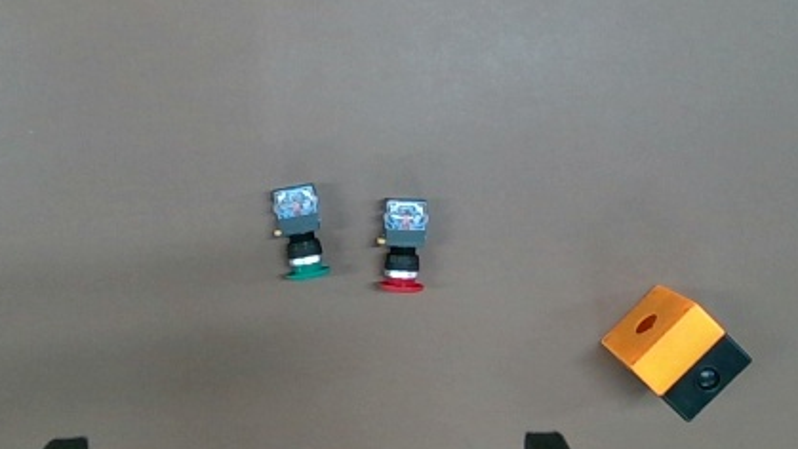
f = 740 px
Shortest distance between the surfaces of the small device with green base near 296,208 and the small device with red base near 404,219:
44 millimetres
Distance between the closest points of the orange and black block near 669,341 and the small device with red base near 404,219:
160 millimetres
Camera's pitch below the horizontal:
81°
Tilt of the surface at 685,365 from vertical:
90°
